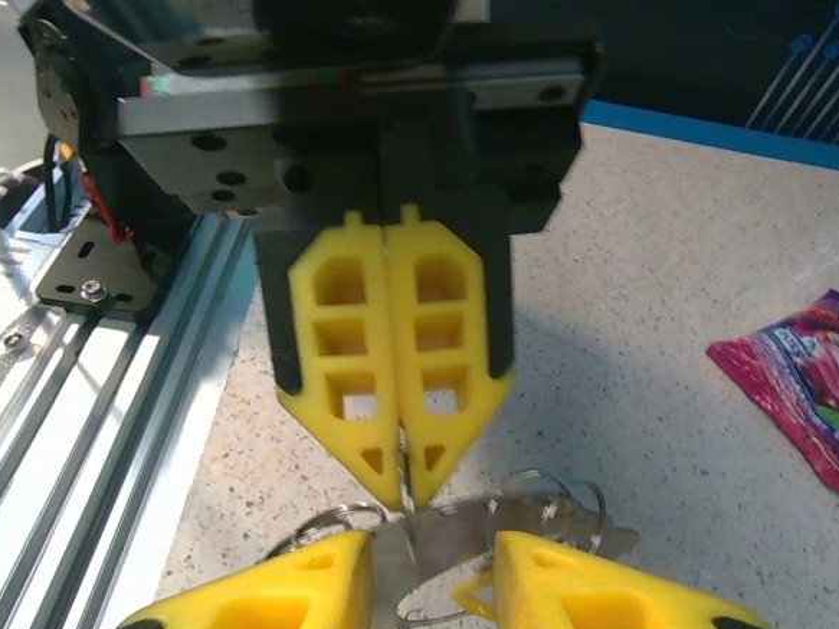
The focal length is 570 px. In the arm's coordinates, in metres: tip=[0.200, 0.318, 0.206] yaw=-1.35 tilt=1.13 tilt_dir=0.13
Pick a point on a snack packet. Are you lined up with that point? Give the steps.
Snack packet: pixel (812, 367)
Spot straight below the gripper: below the picture
Offset right in the picture ~ 0.293 m
Offset up in the picture ~ 0.193 m
Picture right, in the arm's axes = (cos(yaw), sin(yaw)) = (cos(-1.35), sin(-1.35)) = (0.219, -0.976)
Picture up, in the arm's axes = (-sin(yaw), cos(yaw)) = (0.976, 0.219)
Move = offset right * picture right + offset up * picture up = 0.293 * (0.219, -0.976) + 0.193 * (0.976, 0.219) = (0.253, -0.244) m
Target = tip + move = (0.200, 0.318) + (0.253, -0.244) = (0.453, 0.074) m
Length of the move = sqrt(0.253**2 + (-0.244)**2) = 0.351 m
Lined up (within 0.02 m)? 0.351 >= 0.02, so no
